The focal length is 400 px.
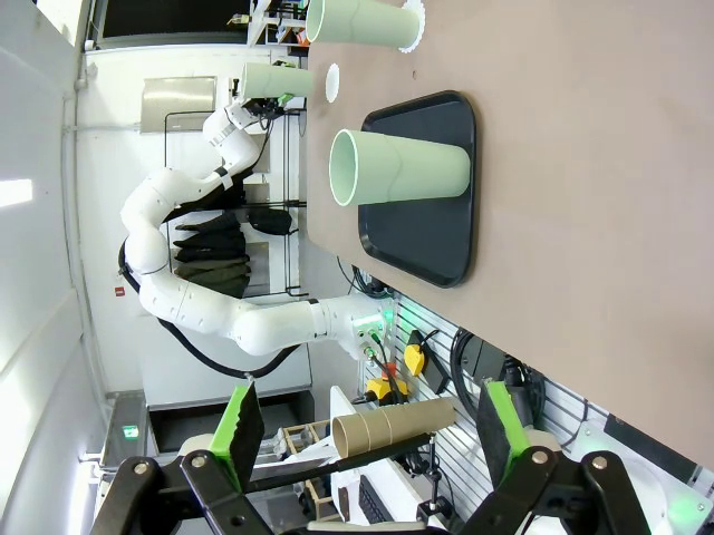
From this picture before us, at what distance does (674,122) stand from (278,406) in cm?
563.8

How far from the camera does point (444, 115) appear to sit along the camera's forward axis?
0.506m

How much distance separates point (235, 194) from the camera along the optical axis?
3.859 metres

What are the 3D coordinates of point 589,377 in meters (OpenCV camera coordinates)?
(0.222, 0.095, 0.335)

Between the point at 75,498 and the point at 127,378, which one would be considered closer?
the point at 75,498

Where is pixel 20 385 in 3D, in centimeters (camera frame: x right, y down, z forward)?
(-252.2, 79.5, 216.2)

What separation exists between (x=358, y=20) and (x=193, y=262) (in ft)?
12.152

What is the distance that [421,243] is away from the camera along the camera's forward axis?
1.969 feet

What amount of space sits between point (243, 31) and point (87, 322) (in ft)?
12.358

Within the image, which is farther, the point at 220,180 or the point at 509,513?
the point at 220,180

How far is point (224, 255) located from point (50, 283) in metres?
1.828

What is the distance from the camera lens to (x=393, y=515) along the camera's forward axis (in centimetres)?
99.1

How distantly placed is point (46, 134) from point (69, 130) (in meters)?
0.530

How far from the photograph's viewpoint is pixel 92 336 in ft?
12.869

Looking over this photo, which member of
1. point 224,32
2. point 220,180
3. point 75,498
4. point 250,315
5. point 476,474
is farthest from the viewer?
point 224,32

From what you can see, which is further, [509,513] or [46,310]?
[46,310]

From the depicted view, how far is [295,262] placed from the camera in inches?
174.43

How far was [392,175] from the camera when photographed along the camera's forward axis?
0.425m

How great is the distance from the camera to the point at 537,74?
1.150ft

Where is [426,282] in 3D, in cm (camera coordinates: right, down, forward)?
(10.2, 0.6, 59.6)

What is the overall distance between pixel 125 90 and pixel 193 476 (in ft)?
15.595

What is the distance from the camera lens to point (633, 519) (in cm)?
7.6

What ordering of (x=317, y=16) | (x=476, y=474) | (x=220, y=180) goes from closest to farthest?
(x=317, y=16) → (x=476, y=474) → (x=220, y=180)
